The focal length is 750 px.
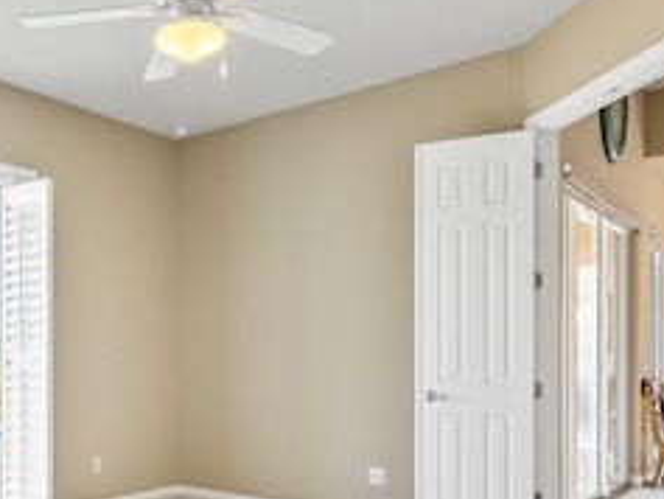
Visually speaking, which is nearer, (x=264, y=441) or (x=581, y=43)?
(x=581, y=43)

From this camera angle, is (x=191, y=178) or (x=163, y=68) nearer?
(x=163, y=68)

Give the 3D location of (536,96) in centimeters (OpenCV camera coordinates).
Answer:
(110, -85, 510)

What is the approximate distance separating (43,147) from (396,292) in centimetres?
270

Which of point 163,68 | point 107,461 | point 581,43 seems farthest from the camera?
point 107,461

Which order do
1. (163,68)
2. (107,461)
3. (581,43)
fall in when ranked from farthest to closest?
(107,461), (581,43), (163,68)

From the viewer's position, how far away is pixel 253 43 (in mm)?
4712

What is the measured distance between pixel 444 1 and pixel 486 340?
1.94 metres

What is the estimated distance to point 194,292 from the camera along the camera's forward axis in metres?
6.36

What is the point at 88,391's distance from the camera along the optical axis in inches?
213

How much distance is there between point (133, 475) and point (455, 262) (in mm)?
2937

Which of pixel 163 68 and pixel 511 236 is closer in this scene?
pixel 163 68

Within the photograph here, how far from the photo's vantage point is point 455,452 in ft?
16.2

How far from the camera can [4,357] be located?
4.77 metres

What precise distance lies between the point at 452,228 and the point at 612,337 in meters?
2.90

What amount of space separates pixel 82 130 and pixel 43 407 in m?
2.24

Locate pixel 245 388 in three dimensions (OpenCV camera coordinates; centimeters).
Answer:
(-71, 111, 602)

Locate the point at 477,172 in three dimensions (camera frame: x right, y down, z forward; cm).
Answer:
(80, -43, 511)

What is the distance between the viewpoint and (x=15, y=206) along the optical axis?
4.88m

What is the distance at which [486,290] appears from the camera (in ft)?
16.4

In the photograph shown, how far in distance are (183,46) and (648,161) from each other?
20.9ft

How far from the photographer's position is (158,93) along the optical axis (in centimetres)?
544

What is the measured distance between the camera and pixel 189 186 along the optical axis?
6506mm
